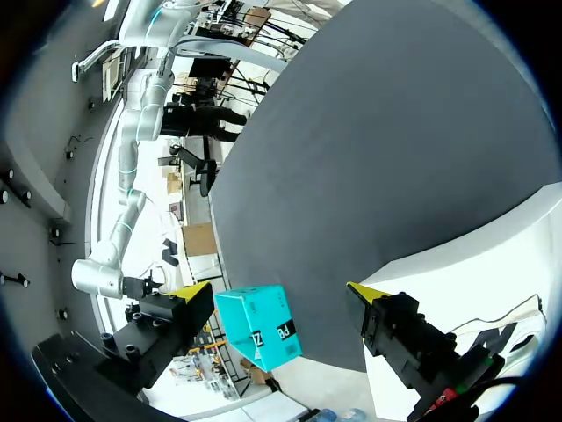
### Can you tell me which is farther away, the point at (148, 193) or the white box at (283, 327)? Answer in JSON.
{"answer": "point at (148, 193)"}

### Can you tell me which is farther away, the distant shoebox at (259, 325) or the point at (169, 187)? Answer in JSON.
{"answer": "point at (169, 187)"}

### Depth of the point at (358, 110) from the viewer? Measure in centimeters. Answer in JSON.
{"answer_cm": 33.2}

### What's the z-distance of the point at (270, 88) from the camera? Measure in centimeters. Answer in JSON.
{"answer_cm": 58.5}

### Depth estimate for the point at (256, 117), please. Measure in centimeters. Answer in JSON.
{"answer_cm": 67.3}

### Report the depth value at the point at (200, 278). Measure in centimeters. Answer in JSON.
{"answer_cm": 297.9}

